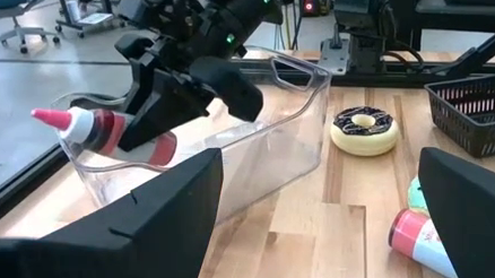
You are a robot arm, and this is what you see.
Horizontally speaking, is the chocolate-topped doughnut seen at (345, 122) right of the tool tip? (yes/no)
yes
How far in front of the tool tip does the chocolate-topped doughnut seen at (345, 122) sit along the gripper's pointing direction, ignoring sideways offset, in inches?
12.5
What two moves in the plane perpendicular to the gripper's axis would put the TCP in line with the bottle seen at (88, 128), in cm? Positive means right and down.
(-17.6, 7.1)
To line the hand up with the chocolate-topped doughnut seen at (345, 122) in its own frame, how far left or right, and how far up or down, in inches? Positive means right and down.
(2.3, 5.0)
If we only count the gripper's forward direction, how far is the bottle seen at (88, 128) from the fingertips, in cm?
17.6
